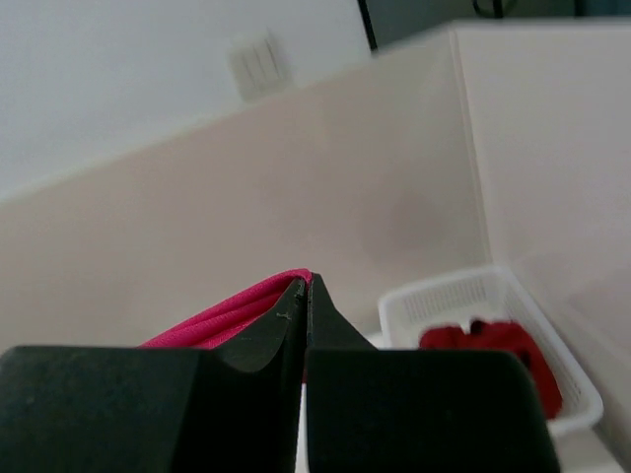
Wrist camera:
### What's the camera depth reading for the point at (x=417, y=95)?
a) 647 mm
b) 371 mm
a)

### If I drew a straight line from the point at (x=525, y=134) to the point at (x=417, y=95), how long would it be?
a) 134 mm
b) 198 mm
b)

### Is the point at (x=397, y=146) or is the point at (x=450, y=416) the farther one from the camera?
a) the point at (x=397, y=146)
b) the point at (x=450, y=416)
a)

